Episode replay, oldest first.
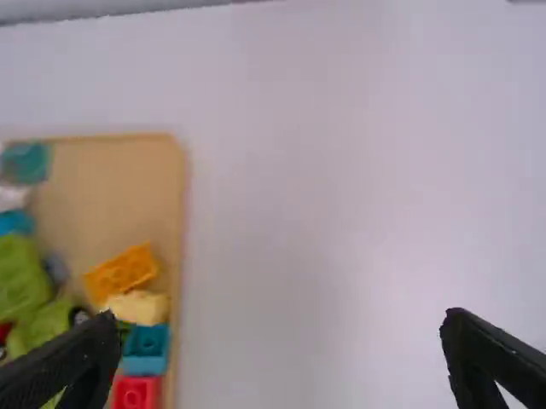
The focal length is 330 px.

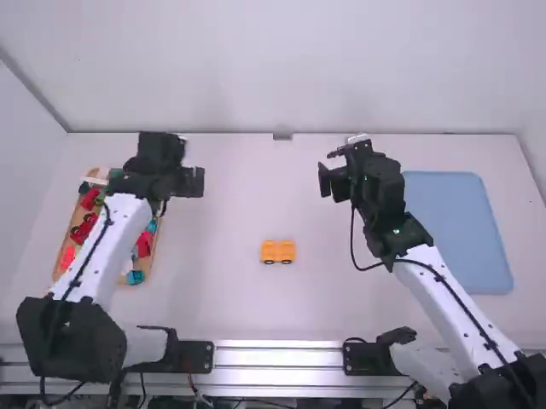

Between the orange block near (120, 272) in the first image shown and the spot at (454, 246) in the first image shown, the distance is 12 inches.
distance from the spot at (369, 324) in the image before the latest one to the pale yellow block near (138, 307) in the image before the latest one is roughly 8 inches
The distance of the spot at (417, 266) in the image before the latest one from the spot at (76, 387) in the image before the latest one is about 11 inches.
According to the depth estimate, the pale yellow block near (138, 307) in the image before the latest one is 11 inches from the camera.
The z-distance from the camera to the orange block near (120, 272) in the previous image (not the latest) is 12 inches.
